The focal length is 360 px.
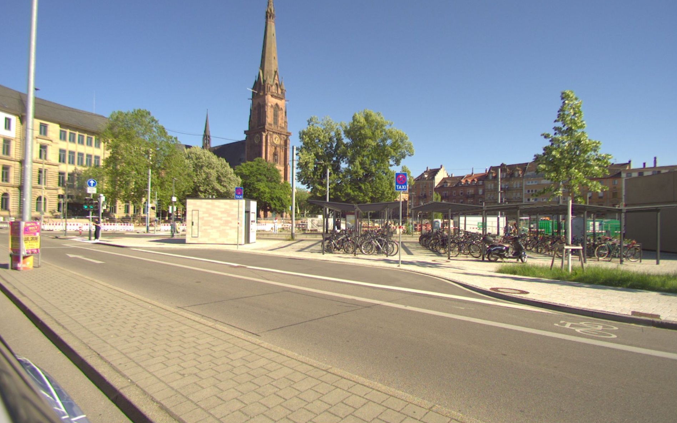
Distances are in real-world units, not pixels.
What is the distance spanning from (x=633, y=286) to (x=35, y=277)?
14.6 meters

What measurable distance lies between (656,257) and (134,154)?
7629 centimetres

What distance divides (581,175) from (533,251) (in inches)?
407

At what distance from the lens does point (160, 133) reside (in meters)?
64.0

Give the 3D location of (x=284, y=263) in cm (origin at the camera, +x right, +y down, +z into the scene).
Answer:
(-201, 190, 1320)

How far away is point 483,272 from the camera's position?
11.9 meters

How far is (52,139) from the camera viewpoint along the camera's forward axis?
65.4m

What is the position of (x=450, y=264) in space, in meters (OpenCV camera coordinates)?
(4.61, 2.11, 14.77)

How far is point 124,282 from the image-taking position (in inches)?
328

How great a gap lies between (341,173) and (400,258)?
4905 centimetres

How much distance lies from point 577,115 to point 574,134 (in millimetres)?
629

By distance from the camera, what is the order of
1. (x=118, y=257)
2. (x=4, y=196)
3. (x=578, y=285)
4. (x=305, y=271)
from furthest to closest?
(x=4, y=196) > (x=118, y=257) > (x=305, y=271) > (x=578, y=285)

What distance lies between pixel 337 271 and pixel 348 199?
189 feet

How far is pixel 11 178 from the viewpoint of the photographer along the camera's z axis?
60.7 m

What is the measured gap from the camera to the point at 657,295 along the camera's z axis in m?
8.01

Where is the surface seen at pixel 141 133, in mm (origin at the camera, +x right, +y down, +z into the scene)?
(-34796, -13451, 62106)

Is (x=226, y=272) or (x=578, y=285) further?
(x=226, y=272)

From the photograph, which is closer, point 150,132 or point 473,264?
point 473,264

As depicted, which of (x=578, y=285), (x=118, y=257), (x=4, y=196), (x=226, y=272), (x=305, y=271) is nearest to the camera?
(x=578, y=285)

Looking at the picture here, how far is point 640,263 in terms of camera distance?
51.2ft

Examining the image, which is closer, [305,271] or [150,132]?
[305,271]

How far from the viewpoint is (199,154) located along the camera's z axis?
244 ft

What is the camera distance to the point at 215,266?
1261cm
